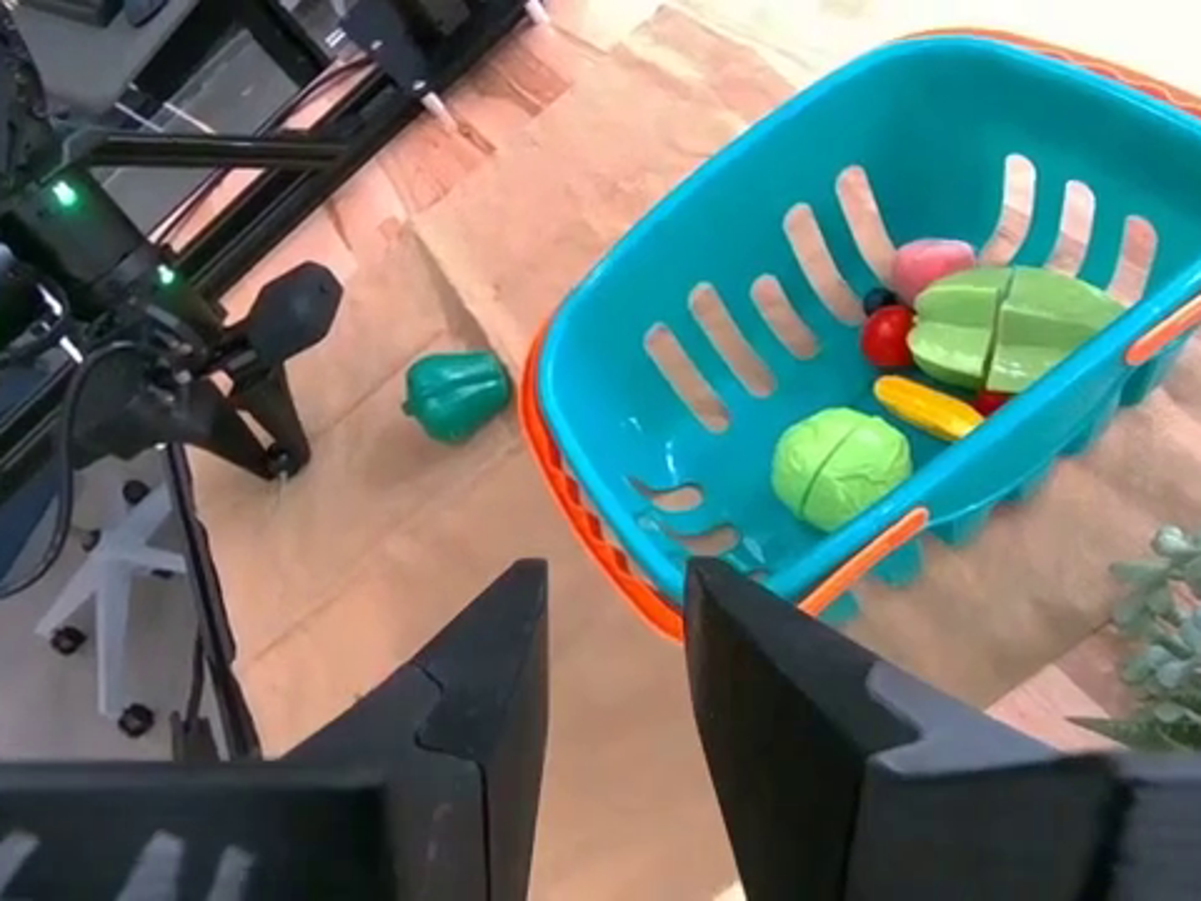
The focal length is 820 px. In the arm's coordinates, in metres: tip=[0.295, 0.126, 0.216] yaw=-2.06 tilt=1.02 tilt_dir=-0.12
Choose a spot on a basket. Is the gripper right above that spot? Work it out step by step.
Basket: pixel (869, 171)
Going straight down, the gripper lands at: (925, 810)
Gap right in the picture ~ 0.042 m, ignoring height (the point only appears left of the landing spot because of the viewpoint)
Gap up in the picture ~ 0.243 m
Picture right, in the arm's axes = (cos(yaw), sin(yaw)) = (cos(-2.06), sin(-2.06)) = (-0.470, -0.883)
Picture up, in the arm's axes = (-sin(yaw), cos(yaw)) = (0.883, -0.470)
Move = gap right * picture right + gap up * picture up = 0.042 * (-0.470, -0.883) + 0.243 * (0.883, -0.470) = (0.195, -0.151) m
New position = tip + move = (0.295, 0.126) + (0.195, -0.151) = (0.490, -0.025) m
Distance to move = sqrt(0.195**2 + (-0.151)**2) = 0.247 m
Lined up (within 0.02 m)? 0.247 >= 0.02, so no
